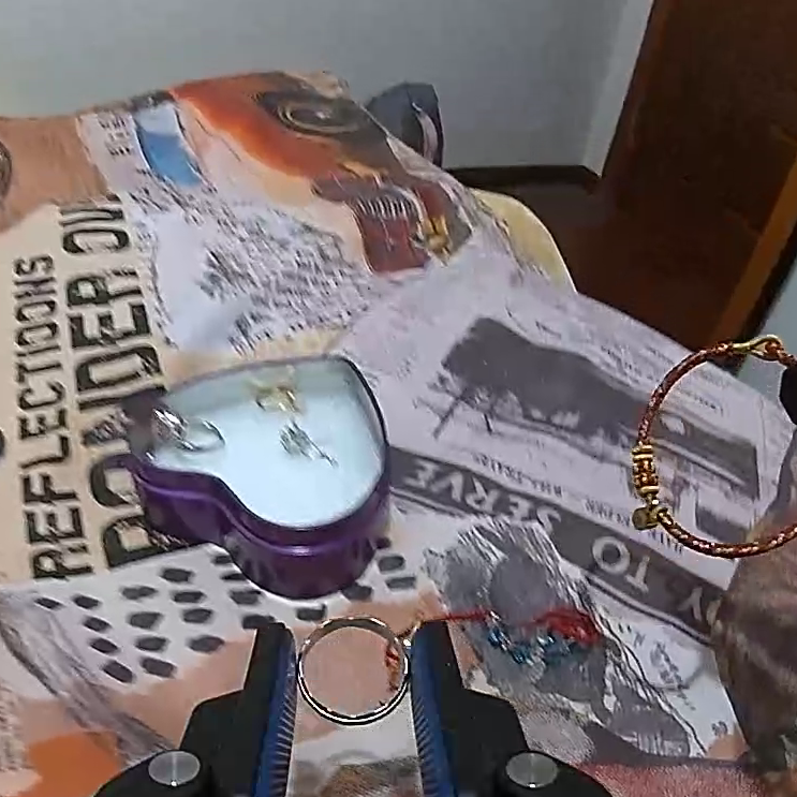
Query: Does the right side of the frame lie nearer to the purple heart-shaped box at (268, 462) than the left side does?
Options: no | yes
Result: no
Query: Which way must the camera pan, right or left, for the purple heart-shaped box at (268, 462) to leave the frame without ever passing the middle?
Options: left | right
Result: right
